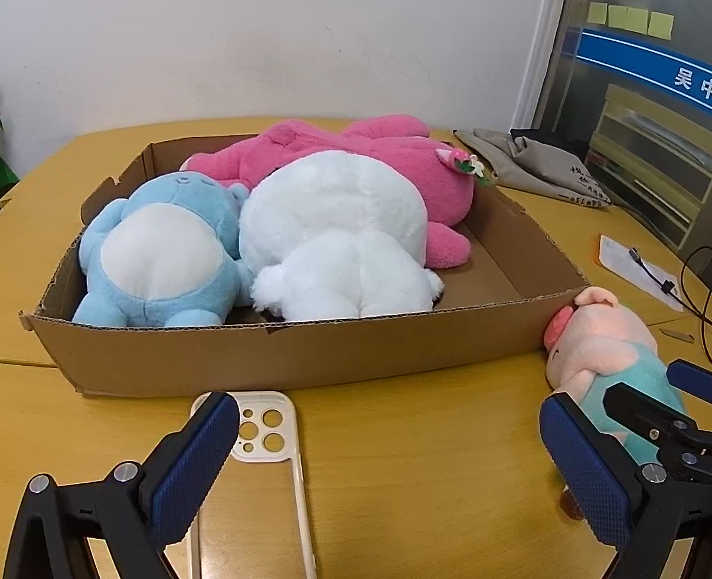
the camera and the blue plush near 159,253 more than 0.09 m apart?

Yes

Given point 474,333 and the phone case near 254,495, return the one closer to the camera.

The phone case near 254,495

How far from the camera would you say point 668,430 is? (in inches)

Around 3.8 in

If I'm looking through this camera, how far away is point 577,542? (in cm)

Around 16.6 cm

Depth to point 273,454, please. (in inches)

Around 8.3 in

